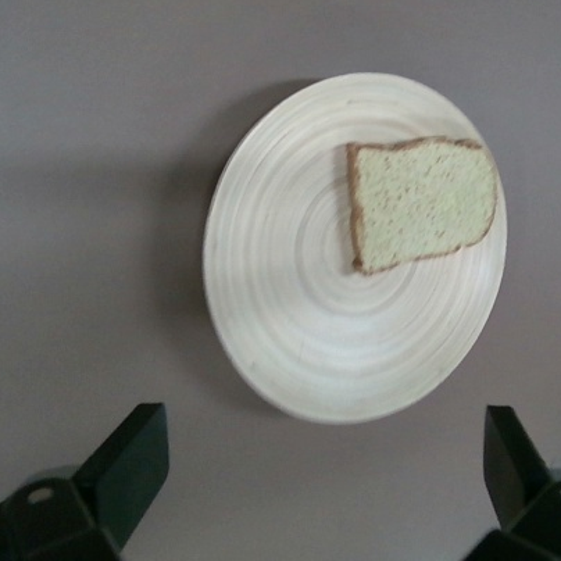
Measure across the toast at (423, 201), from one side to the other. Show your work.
Physical span ~ 11.1 cm
Edges: (419, 138), (428, 258)
Span in pixels = sqrt((428 - 419)**2 + (258 - 138)**2) = 120 px
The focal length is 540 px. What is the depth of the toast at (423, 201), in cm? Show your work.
Distance = focal length * physical span / span in pixels = 540 * 11.1 / 120 = 50.0 cm
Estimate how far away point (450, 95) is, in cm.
54.1
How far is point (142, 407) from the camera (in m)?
0.145
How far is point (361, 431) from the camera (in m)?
0.538
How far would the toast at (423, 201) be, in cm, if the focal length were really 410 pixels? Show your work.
Distance = focal length * physical span / span in pixels = 410 * 11.1 / 120 = 37.9 cm
